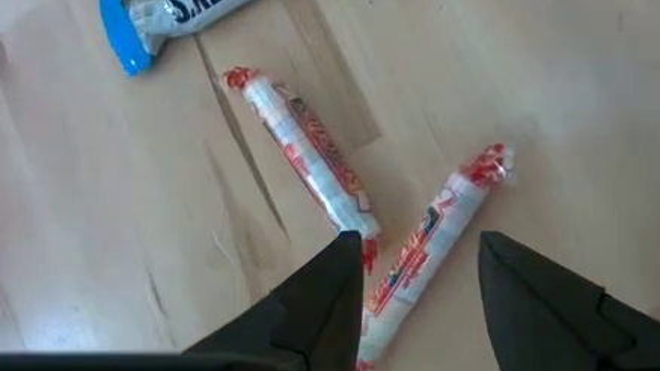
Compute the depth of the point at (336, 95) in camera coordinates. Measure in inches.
6 inches
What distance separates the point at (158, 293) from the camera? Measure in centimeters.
18 centimeters
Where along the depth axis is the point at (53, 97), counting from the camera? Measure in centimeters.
20 centimeters
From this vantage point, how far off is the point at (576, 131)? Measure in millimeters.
135 millimeters
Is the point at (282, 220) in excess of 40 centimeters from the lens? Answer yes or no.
no
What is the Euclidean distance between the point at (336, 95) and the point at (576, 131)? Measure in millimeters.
74 millimeters
